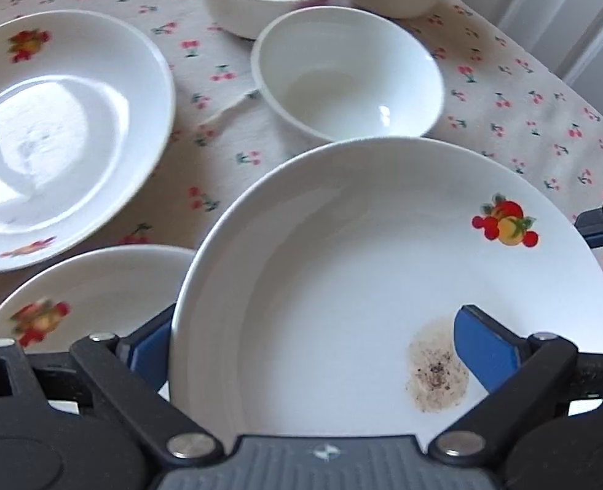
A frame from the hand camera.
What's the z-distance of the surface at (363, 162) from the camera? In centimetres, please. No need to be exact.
That's 16 cm.
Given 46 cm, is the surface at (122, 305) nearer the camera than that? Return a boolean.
true
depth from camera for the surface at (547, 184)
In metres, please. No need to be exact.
Estimated at 0.30 m.
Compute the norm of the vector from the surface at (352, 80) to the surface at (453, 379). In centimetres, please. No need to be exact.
Somewhere around 20 cm.
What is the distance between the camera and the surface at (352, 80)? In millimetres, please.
Somewhere near 285 mm.
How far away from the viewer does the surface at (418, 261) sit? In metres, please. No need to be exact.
About 0.17 m from the camera.
